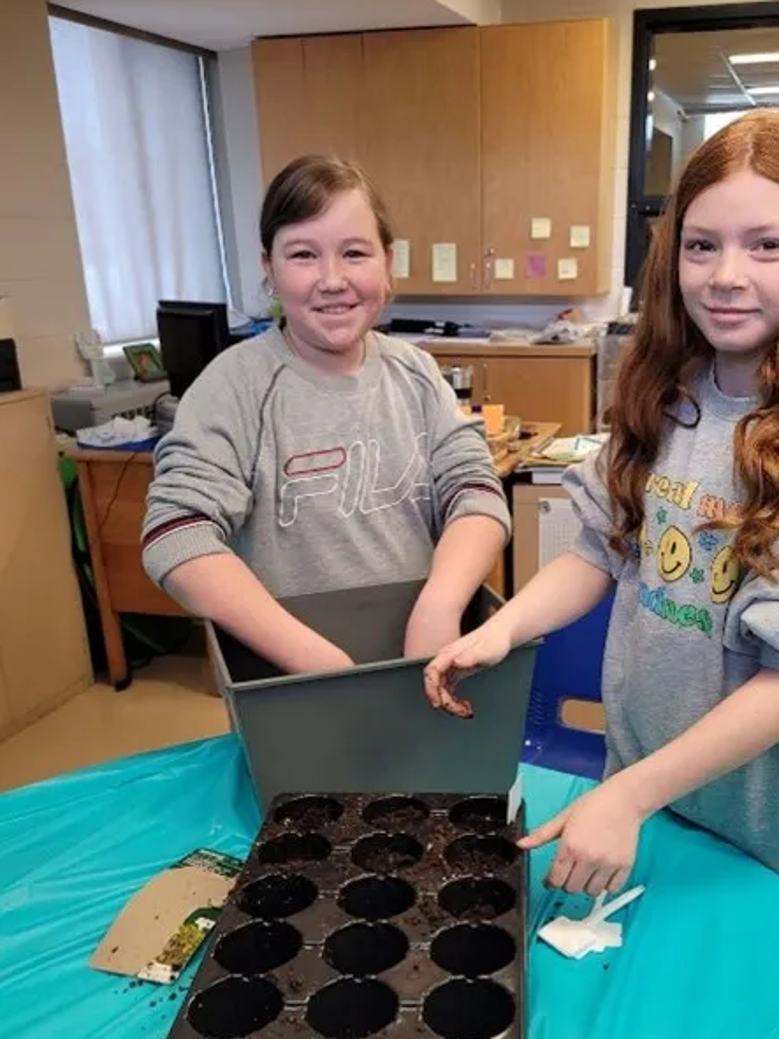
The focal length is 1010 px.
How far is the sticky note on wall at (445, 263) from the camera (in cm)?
466.0
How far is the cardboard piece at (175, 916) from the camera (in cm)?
95.5
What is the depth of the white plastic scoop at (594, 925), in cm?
93.6
